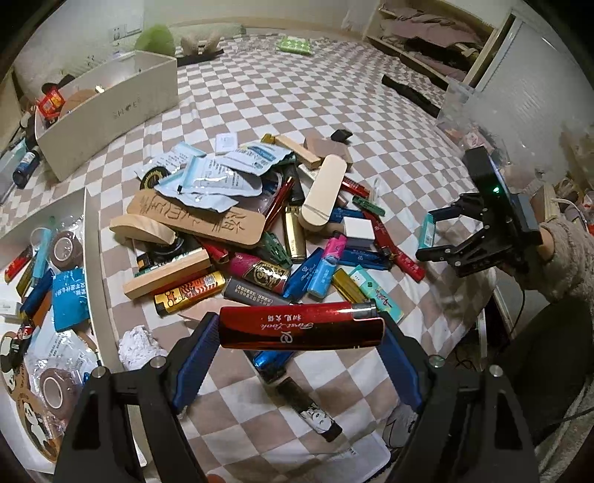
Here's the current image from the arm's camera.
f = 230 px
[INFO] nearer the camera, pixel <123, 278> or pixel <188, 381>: pixel <188, 381>
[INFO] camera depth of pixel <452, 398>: 4.9 cm
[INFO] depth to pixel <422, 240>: 28.8 cm
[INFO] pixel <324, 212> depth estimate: 26.1 cm
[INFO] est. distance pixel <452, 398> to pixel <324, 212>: 23.4 cm
